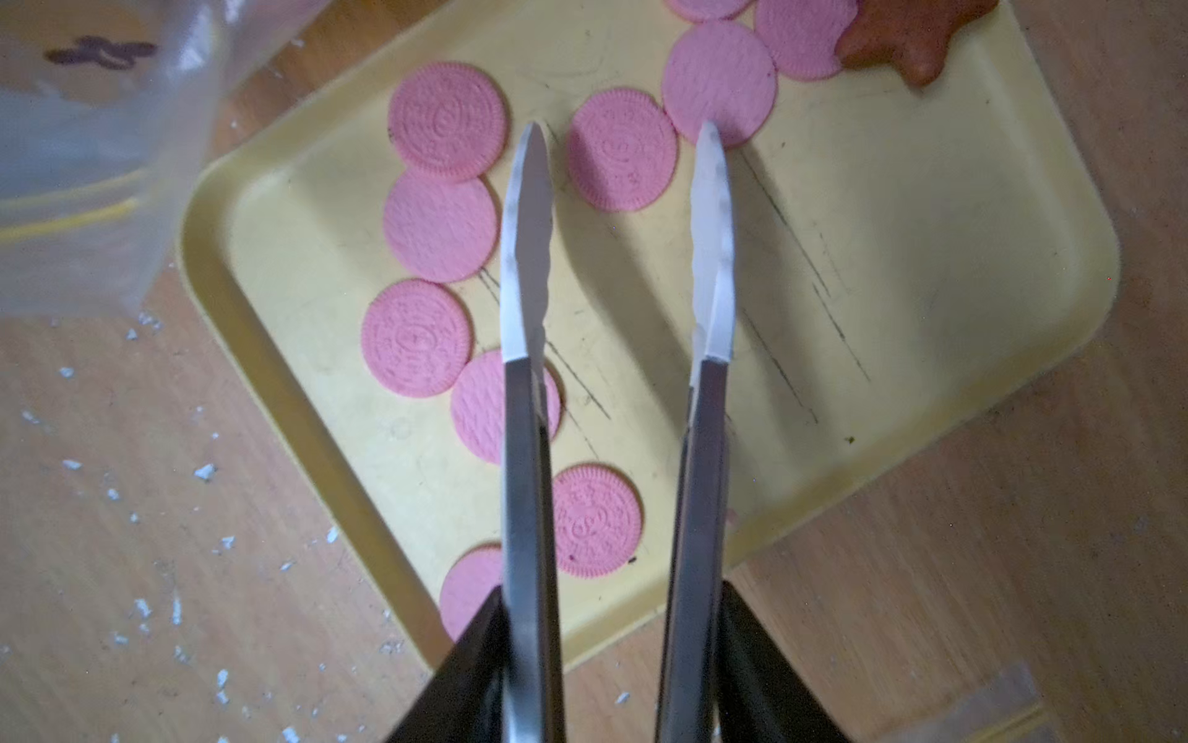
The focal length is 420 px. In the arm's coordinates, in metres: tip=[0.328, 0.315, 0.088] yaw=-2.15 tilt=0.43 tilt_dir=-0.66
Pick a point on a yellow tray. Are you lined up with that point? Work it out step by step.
Yellow tray: at (930, 243)
Spot straight below the gripper: (597, 495)
Gap right in the picture ~ 0.132 m
Gap up in the picture ~ 0.095 m
Picture right, in the arm's axes = (cos(yaw), sin(yaw)) = (cos(-2.15), sin(-2.15)) = (-0.547, -0.837)
Picture up, in the arm's axes = (-sin(yaw), cos(yaw)) = (0.837, -0.547)
Move = gap right * picture right + gap up * picture up = 0.132 * (-0.547, -0.837) + 0.095 * (0.837, -0.547) = (0.007, -0.162) m
Target = tip + move = (0.328, 0.315) + (0.007, -0.162) = (0.335, 0.153) m
Length of the move = sqrt(0.007**2 + (-0.162)**2) = 0.162 m
Lined up (within 0.02 m)? 0.162 >= 0.02, so no
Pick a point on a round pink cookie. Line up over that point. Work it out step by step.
Round pink cookie: at (719, 73)
Spot straight below the gripper: (597, 495)
Gap right in the picture ~ 0.046 m
Gap up in the picture ~ 0.153 m
Picture right, in the arm's axes = (cos(yaw), sin(yaw)) = (cos(-2.15), sin(-2.15)) = (-0.547, -0.837)
Picture up, in the arm's axes = (-sin(yaw), cos(yaw)) = (0.837, -0.547)
Move = gap right * picture right + gap up * picture up = 0.046 * (-0.547, -0.837) + 0.153 * (0.837, -0.547) = (0.103, -0.122) m
Target = tip + move = (0.328, 0.315) + (0.103, -0.122) = (0.431, 0.193) m
Length of the move = sqrt(0.103**2 + (-0.122)**2) = 0.160 m
Already lined up (within 0.02 m)? 0.160 >= 0.02, so no
